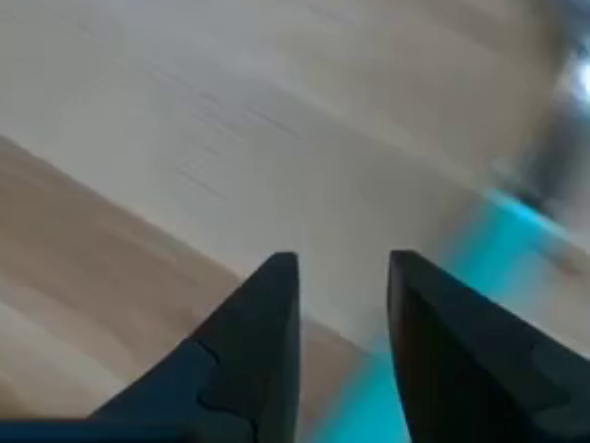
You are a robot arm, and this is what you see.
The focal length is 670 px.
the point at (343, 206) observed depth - 140mm.
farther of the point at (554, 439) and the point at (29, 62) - The point at (29, 62).
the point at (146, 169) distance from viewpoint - 150mm.
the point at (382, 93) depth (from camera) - 130mm.
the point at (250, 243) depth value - 149mm.
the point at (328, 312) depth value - 149mm.
